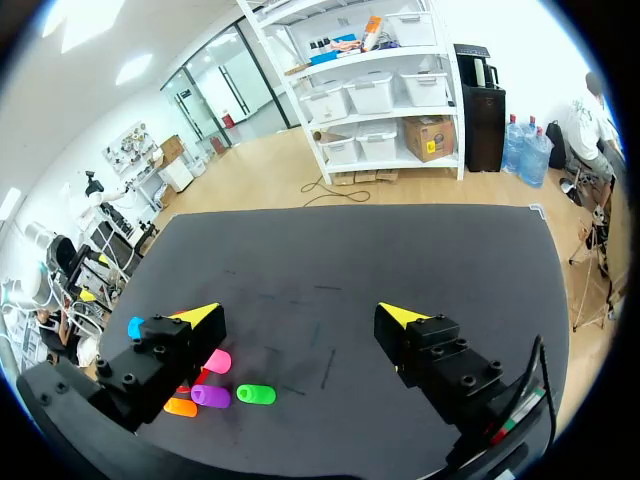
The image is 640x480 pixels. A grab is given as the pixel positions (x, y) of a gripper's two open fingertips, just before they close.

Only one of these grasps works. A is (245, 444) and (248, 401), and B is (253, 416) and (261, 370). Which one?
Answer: B

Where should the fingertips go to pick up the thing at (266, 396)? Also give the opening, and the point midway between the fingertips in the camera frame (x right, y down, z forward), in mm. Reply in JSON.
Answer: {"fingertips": [[259, 378], [259, 410]], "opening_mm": 48, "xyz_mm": [-62, 208, 209]}

